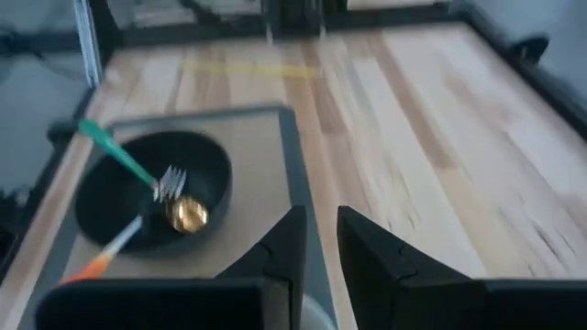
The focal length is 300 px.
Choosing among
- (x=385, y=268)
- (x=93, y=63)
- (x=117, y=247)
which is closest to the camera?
(x=385, y=268)

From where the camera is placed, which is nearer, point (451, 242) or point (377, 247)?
point (377, 247)

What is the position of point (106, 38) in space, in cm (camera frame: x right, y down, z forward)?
(-35.9, -24.5, 56.1)

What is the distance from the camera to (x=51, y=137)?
0.434 m

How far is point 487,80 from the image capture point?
503 mm

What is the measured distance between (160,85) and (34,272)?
32.5 cm

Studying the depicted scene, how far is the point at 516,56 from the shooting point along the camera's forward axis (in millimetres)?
520

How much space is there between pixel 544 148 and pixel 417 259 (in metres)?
0.463

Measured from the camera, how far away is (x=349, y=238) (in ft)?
0.288

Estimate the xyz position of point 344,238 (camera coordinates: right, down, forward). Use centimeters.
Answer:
(1.5, 2.2, 9.3)

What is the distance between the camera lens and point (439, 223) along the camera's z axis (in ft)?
1.095

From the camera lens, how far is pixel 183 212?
1.035ft

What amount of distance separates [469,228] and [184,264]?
312 millimetres

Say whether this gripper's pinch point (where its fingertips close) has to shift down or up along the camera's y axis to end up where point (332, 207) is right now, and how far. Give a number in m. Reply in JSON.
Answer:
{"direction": "down", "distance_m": 0.029}

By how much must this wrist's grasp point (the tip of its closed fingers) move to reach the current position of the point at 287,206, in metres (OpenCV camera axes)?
(-0.020, 0.028, 0.243)

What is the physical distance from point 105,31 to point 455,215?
0.659 metres

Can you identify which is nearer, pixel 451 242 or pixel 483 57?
pixel 451 242

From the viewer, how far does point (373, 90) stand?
1.606ft

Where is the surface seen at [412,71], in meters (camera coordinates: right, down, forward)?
(0.206, -0.168, 0.522)

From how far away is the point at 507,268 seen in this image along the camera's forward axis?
300 mm

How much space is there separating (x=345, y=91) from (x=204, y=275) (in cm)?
34.9

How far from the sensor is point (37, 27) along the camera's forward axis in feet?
1.988

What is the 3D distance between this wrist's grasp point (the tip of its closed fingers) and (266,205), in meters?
0.250

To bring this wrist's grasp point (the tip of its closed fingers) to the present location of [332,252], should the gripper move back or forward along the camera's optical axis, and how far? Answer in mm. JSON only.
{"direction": "forward", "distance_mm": 206}

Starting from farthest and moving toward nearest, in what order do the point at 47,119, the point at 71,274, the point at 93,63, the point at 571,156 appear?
the point at 93,63 > the point at 47,119 > the point at 571,156 > the point at 71,274

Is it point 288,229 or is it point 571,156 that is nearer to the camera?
point 288,229

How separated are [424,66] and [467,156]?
214mm
